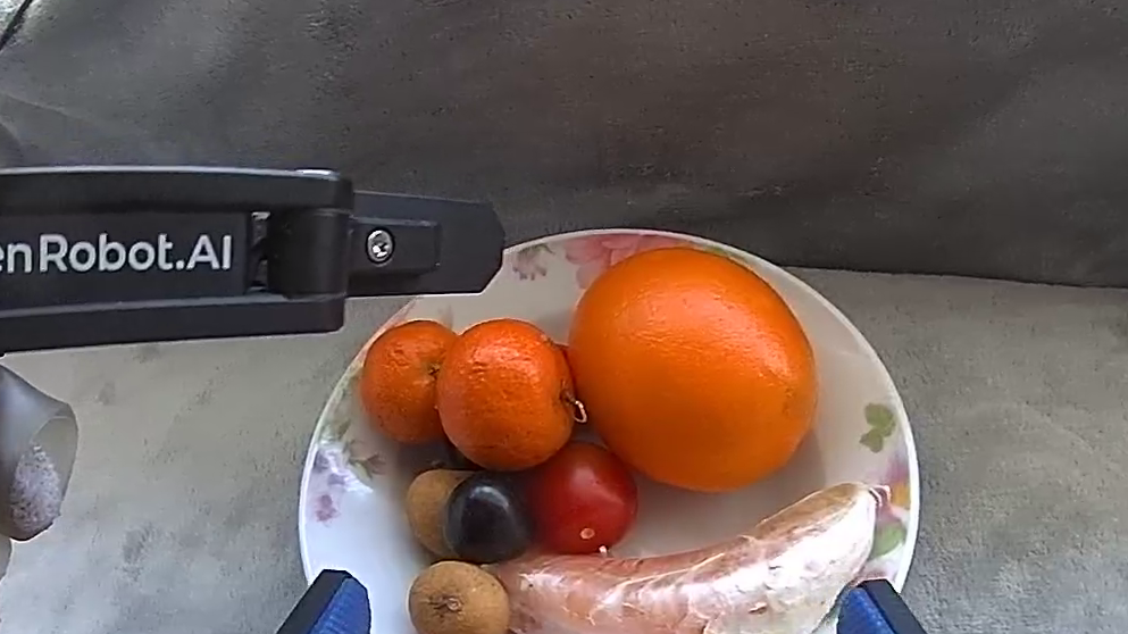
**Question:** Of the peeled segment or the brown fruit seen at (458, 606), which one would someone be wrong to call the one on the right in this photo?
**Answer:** The brown fruit

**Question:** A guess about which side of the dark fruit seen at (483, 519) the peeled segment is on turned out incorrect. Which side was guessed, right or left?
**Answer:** Left

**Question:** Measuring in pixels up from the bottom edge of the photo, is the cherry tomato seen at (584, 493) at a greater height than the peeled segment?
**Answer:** Yes

